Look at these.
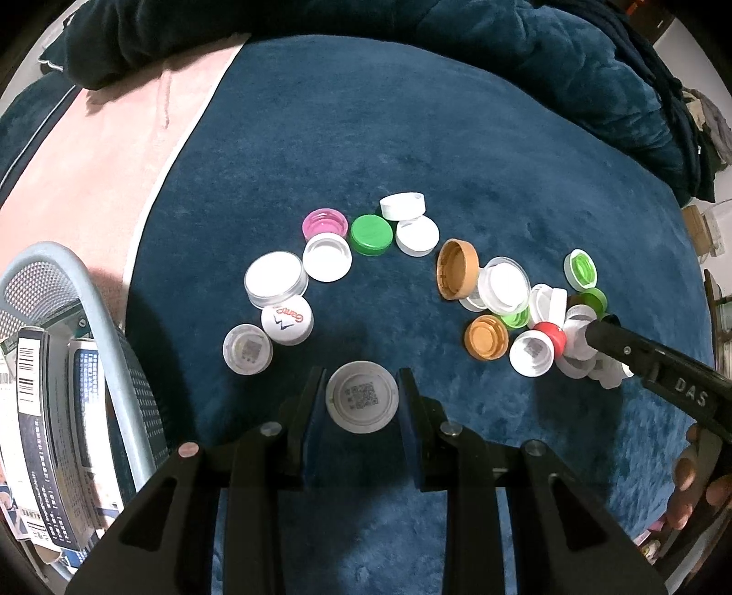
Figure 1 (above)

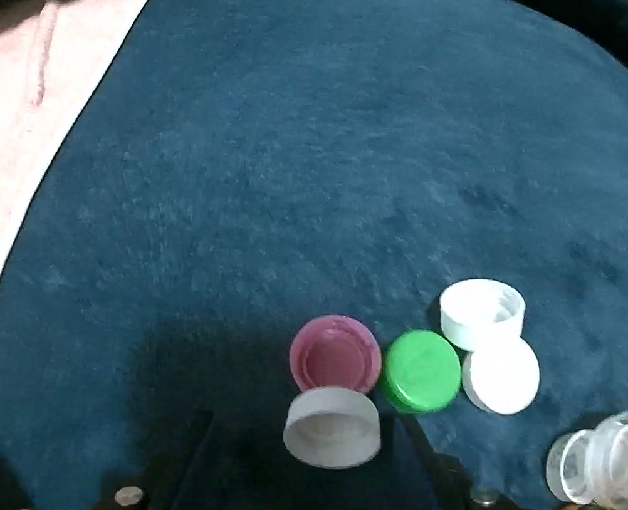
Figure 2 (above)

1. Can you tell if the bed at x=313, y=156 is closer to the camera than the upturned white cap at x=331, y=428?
No
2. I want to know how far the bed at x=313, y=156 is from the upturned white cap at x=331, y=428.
11.8cm
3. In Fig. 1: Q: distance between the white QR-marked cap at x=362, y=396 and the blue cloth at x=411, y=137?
23.8cm
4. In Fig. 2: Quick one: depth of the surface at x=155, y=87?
19.6cm
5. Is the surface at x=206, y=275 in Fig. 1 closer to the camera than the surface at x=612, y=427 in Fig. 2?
No
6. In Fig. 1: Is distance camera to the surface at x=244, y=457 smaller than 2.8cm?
No
